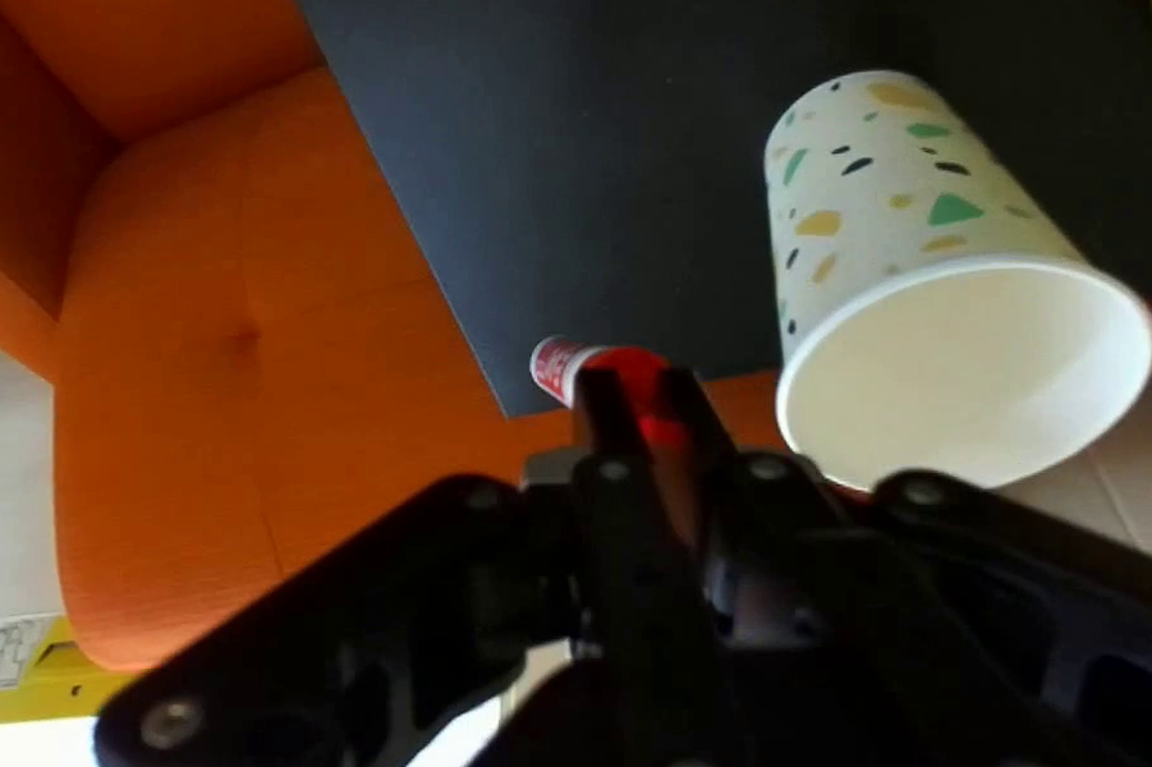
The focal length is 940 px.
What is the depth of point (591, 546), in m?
0.104
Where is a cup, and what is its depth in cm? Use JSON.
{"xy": [964, 344], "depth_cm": 25.8}
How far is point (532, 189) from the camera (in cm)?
33.2
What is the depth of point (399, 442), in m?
0.593
